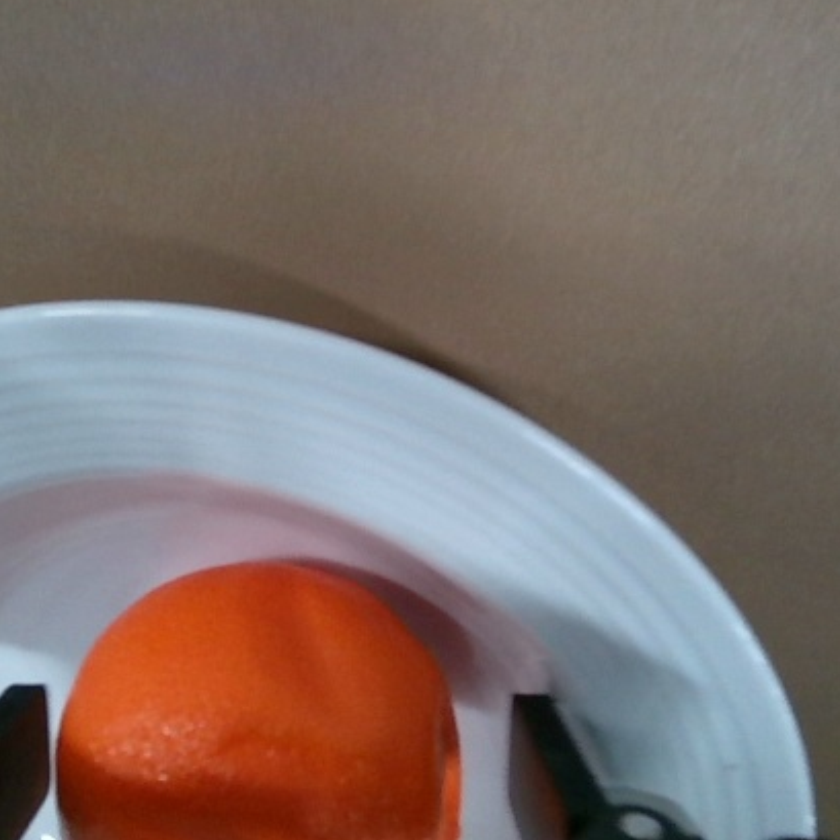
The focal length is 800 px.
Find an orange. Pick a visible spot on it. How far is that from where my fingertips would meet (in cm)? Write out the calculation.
Where the fingertips would meet: at (281, 736), depth ≈ 16.4 cm
Orange: at (259, 736), depth ≈ 11.7 cm
Forward = object depth − fingertip depth = 11.7 − 16.4 = -4.7 cm
Right of the fingertips ≈ 0.0 cm
Down from the fingertips ≈ -1.8 cm
Total distance = √(forward² + right² + down²) = √((-4.7)² + 0.0² + (-1.8)²) = 5.0 cm
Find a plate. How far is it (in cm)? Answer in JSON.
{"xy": [284, 428], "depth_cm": 12.4}
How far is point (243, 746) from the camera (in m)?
0.116
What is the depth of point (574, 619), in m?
0.130
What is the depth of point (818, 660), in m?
0.147
